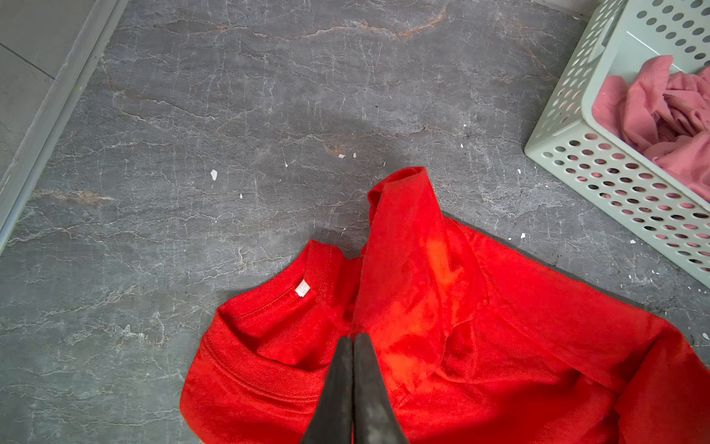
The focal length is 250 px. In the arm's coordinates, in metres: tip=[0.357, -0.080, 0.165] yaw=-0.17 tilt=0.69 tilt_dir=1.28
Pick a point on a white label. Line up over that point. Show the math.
White label: pixel (304, 287)
Going straight down, the gripper lands at: (337, 307)
Error right in the image ≈ -0.030 m
Error up in the image ≈ 0.015 m
Image right, in the arm's axes = (cos(yaw), sin(yaw)) = (cos(-0.17), sin(-0.17)) = (0.986, -0.169)
Image up, in the arm's axes = (-sin(yaw), cos(yaw)) = (0.169, 0.986)
Move = error right × image right + error up × image up = -0.030 × (0.986, -0.169) + 0.015 × (0.169, 0.986) = (-0.027, 0.020) m
New position = tip + move = (0.357, -0.080) + (-0.027, 0.020) = (0.330, -0.060) m
Distance to move = √((-0.027)² + 0.020²) = 0.034 m
Lined up to begin with (within 0.02 m)? 0.034 ≥ 0.02, so no
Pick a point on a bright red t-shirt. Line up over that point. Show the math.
Bright red t-shirt: pixel (514, 356)
Going straight down, the gripper lands at: (337, 307)
Error right in the image ≈ 0.173 m
Error up in the image ≈ -0.049 m
Image right, in the arm's axes = (cos(yaw), sin(yaw)) = (cos(-0.17), sin(-0.17)) = (0.986, -0.169)
Image up, in the arm's axes = (-sin(yaw), cos(yaw)) = (0.169, 0.986)
Move = error right × image right + error up × image up = 0.173 × (0.986, -0.169) + (-0.049) × (0.169, 0.986) = (0.162, -0.078) m
New position = tip + move = (0.357, -0.080) + (0.162, -0.078) = (0.519, -0.158) m
Distance to move = √(0.162² + (-0.078)²) = 0.180 m
Lined up to begin with (within 0.02 m)? 0.180 ≥ 0.02, so no
